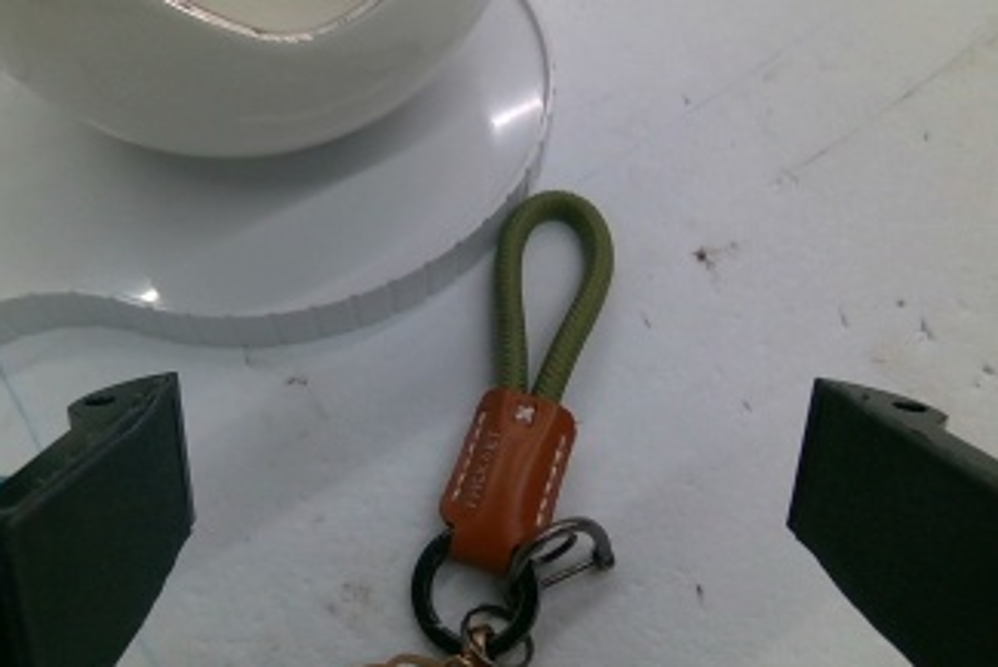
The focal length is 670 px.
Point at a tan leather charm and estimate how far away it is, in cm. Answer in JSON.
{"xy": [502, 487], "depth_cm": 14.4}
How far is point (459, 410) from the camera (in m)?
0.17
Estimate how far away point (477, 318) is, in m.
0.18
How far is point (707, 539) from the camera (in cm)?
15.2
